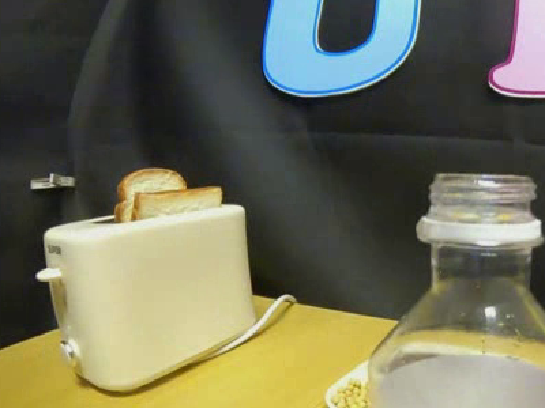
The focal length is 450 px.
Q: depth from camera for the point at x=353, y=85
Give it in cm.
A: 63.6 centimetres.
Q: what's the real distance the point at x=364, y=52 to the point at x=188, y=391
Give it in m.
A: 0.547 metres.
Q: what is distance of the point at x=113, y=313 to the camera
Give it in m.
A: 0.374 metres.
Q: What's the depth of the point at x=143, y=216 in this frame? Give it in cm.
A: 43.0 centimetres.
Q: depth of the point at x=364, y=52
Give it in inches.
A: 24.8 inches.
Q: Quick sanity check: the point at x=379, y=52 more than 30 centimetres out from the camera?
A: Yep.
